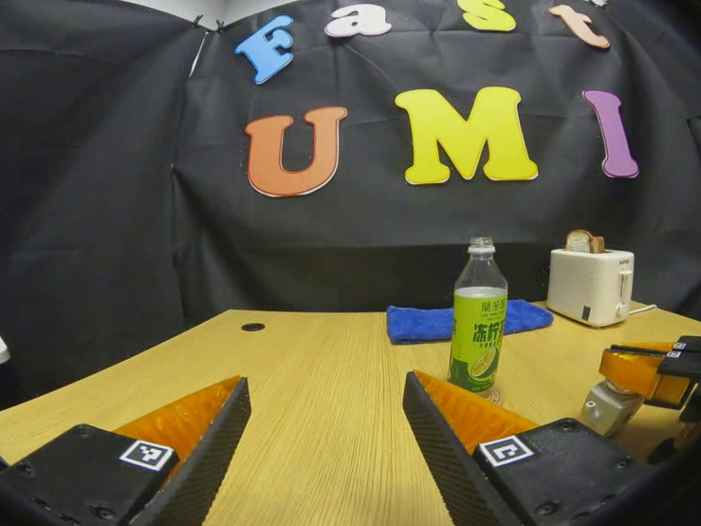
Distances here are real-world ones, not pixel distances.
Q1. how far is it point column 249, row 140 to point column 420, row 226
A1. Between point column 249, row 140 and point column 420, row 226, the distance is 547 millimetres.

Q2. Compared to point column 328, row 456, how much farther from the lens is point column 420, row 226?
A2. With point column 328, row 456 set to zero depth, point column 420, row 226 sits at 437 millimetres.

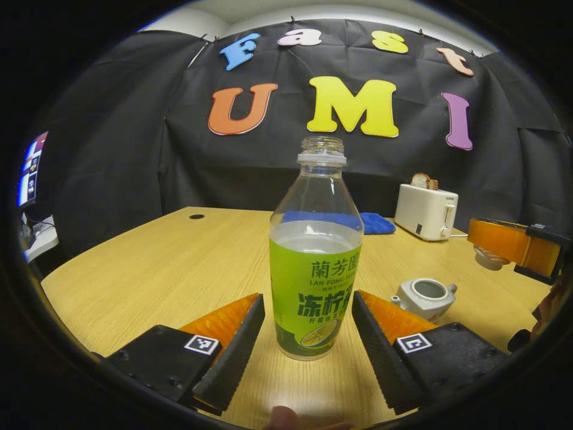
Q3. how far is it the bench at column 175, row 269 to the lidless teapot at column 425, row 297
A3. Between the bench at column 175, row 269 and the lidless teapot at column 425, row 297, the distance is 349 millimetres.

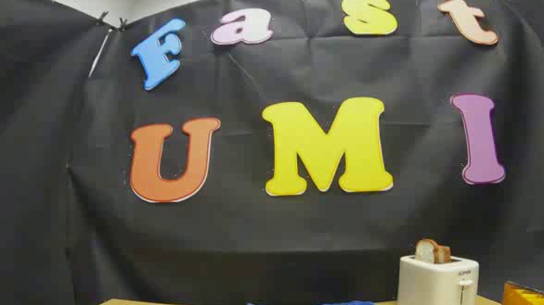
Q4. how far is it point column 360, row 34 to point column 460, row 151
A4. Between point column 360, row 34 and point column 460, row 151, the distance is 512 millimetres.

